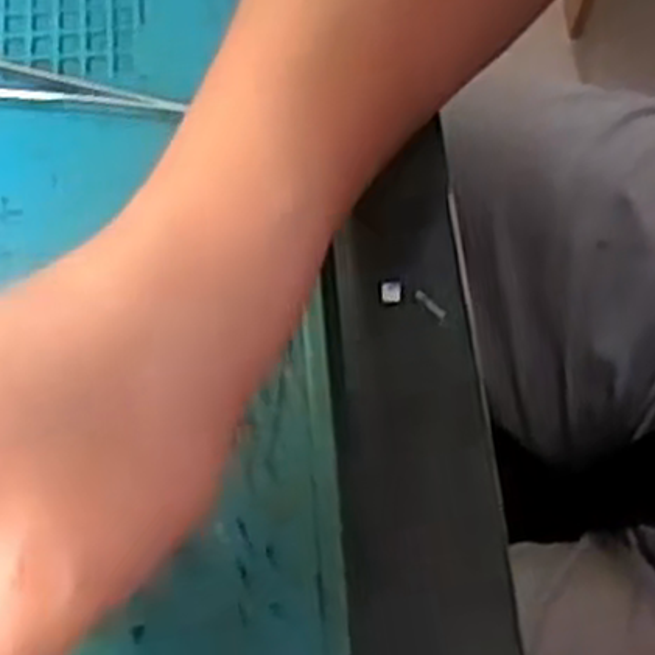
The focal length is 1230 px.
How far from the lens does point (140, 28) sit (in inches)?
13.83

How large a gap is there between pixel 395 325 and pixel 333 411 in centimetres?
3.0

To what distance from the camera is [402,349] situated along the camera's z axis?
0.321 metres

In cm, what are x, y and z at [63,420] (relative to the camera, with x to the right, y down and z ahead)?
(-4.5, 1.6, 20.5)

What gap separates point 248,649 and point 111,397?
10.6cm

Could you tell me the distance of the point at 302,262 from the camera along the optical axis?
242mm

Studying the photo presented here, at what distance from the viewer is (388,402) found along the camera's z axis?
0.315 metres

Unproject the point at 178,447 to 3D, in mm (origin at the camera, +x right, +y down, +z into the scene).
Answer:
(-27, 21, 218)

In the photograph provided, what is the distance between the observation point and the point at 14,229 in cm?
32.8

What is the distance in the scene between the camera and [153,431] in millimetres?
215

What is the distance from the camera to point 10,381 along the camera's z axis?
20.4 centimetres

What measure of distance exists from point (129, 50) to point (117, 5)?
0.015 m

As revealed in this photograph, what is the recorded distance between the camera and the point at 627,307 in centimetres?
58.5

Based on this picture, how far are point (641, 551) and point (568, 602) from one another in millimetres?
40

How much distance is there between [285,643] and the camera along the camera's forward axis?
0.293 metres

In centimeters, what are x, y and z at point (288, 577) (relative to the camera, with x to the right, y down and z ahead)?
(-1.0, 6.0, 30.0)
